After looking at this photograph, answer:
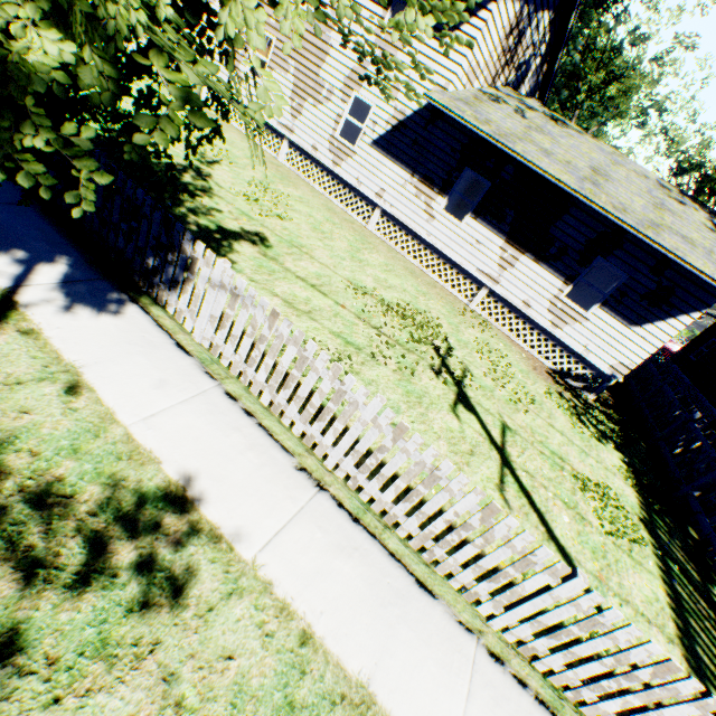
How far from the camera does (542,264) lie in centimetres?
1159

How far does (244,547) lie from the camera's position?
3.23 metres

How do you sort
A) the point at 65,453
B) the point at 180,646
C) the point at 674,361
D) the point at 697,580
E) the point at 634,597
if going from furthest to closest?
1. the point at 674,361
2. the point at 697,580
3. the point at 634,597
4. the point at 65,453
5. the point at 180,646

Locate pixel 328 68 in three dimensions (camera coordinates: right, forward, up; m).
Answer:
(-1.07, 12.98, 10.48)

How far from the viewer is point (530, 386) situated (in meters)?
10.2

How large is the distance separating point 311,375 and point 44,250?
155 inches

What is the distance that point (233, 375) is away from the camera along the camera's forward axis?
4.84m

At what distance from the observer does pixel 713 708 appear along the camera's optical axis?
10.1 feet

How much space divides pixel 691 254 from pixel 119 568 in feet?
43.3

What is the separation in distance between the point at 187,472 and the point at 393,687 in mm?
2599

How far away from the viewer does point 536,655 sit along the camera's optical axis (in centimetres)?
401

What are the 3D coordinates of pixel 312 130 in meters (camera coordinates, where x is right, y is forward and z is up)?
(-1.76, 13.91, 8.85)

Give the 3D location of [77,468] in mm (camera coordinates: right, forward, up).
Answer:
(-2373, 3031, -933)

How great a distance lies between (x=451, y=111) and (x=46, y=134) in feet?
38.8

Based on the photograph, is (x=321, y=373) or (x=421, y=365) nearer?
(x=321, y=373)

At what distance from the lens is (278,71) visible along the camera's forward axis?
1389cm

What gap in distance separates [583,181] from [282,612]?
40.7 feet

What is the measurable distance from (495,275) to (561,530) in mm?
8687

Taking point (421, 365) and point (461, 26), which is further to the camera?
point (461, 26)

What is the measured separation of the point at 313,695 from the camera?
8.87 feet

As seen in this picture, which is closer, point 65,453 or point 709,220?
point 65,453

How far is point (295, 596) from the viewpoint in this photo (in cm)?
314

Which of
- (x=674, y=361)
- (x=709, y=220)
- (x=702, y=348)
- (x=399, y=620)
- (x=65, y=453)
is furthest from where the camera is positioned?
(x=674, y=361)
